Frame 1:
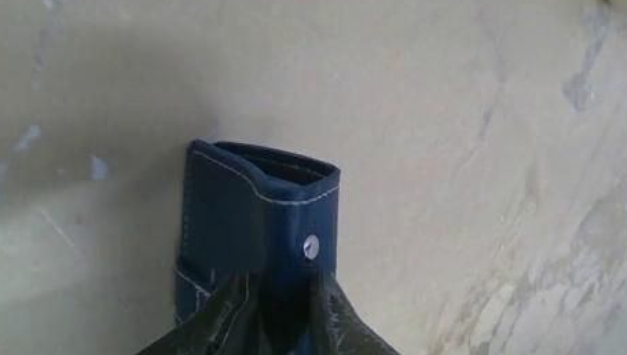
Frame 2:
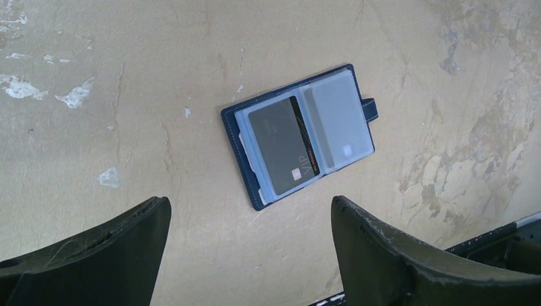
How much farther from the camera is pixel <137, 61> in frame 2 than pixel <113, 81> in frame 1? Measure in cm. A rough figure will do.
9 cm
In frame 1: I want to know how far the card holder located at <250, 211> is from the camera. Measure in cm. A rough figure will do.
About 14 cm
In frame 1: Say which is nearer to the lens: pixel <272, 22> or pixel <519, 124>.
Pixel <272, 22>
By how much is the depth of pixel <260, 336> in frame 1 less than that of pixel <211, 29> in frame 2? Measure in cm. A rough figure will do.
15 cm
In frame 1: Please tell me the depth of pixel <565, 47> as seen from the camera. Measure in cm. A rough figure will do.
About 31 cm
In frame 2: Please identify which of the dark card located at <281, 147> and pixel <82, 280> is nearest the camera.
Pixel <82, 280>
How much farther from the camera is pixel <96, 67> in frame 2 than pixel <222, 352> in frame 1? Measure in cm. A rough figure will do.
16 cm
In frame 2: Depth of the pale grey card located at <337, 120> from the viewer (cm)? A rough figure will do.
About 34 cm
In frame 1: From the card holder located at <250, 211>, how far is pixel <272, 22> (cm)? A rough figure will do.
About 8 cm
